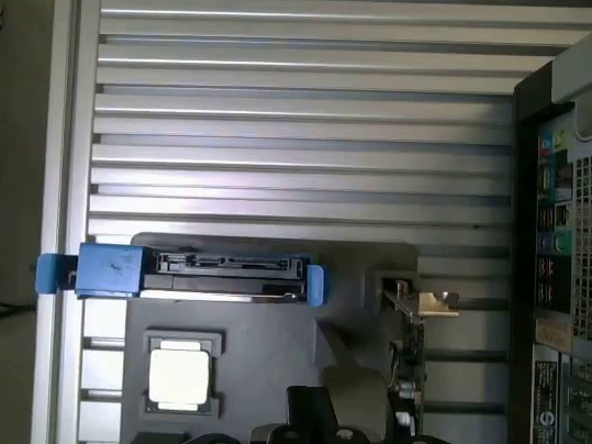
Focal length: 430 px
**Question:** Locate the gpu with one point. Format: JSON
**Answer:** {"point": [405, 348]}

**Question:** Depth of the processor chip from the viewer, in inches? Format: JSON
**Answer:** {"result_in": 11.8}

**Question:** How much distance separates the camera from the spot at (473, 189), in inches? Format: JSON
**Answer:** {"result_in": 13.4}

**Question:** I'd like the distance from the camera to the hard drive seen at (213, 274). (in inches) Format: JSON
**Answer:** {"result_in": 6.9}

